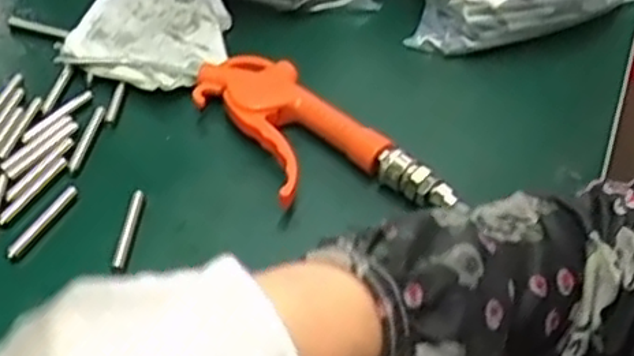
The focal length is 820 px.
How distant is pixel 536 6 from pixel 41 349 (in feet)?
1.521

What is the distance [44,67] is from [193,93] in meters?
0.112

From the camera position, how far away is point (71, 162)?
501 mm

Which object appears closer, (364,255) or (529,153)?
(364,255)

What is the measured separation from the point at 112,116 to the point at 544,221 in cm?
32.6

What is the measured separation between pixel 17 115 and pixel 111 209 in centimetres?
11.0

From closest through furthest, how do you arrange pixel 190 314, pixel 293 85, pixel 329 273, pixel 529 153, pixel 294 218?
pixel 190 314, pixel 329 273, pixel 294 218, pixel 293 85, pixel 529 153

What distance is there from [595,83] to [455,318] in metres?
0.392

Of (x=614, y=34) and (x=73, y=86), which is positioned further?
(x=614, y=34)

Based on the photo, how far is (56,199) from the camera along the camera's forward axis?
1.573 feet

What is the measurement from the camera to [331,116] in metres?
0.513

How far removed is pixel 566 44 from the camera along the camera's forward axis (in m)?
0.611

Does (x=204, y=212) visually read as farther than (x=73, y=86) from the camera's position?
No

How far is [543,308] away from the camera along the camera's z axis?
28.9cm

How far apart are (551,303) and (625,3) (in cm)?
43.1

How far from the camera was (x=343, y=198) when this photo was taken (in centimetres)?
49.3

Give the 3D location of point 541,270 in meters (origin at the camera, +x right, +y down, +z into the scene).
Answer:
(0.079, 0.033, 0.291)

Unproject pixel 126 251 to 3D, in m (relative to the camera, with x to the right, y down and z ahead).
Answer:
(-0.107, 0.041, 0.450)

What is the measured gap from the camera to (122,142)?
522mm

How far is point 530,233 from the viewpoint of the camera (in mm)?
295

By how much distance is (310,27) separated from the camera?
62.7cm

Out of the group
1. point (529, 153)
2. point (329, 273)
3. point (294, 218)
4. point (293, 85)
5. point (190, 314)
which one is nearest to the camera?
point (190, 314)

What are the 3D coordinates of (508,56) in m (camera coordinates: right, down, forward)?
(0.135, -0.086, 0.593)
